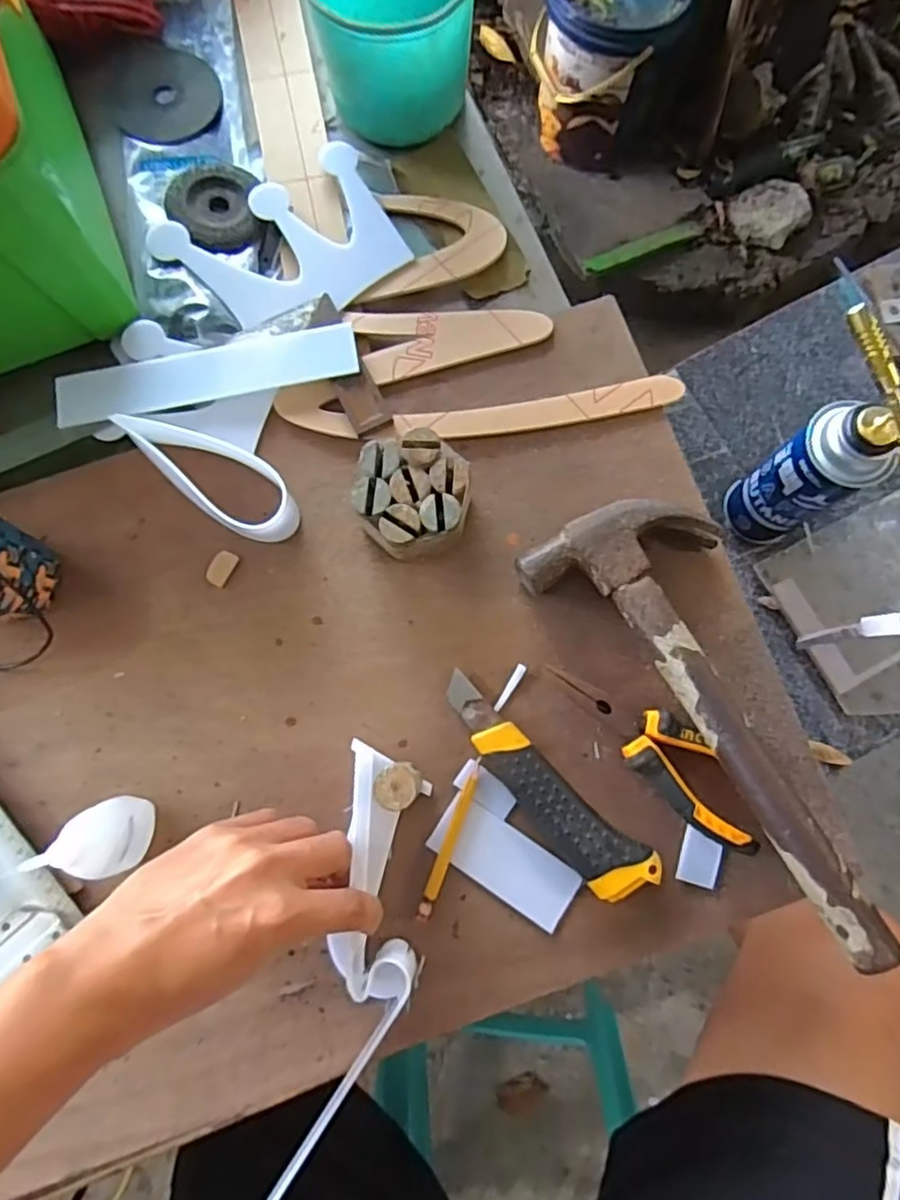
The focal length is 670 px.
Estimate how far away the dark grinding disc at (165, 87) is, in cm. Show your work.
Opposite edges: (110, 94), (223, 95)
Physical size across the view ≈ 9.1 cm
Size in the image = √((223 − 110)² + (95 − 94)²) = 113 px
Depth = focal length × physical size / size in the image = 670 × 9.1 / 113 = 54.0 cm
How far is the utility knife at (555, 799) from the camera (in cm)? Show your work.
Opposite edges: (447, 687), (658, 884)
Physical size across the view ≈ 17.8 cm
Size in the image = √((658 − 447)² + (884 − 687)²) = 289 px
Depth = focal length × physical size / size in the image = 670 × 17.8 / 289 = 41.3 cm
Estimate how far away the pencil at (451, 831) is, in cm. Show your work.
Opposite edges: (476, 761), (421, 918)
Physical size across the view ≈ 10.3 cm
Size in the image = √((476 − 421)² + (918 − 761)²) = 166 px
Depth = focal length × physical size / size in the image = 670 × 10.3 / 166 = 41.6 cm
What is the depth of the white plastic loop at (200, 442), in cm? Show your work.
Opposite edges: (118, 414), (293, 536)
Physical size across the view ≈ 14.5 cm
Size in the image = √((293 − 118)² + (536 − 414)²) = 213 px
Depth = focal length × physical size / size in the image = 670 × 14.5 / 213 = 45.6 cm
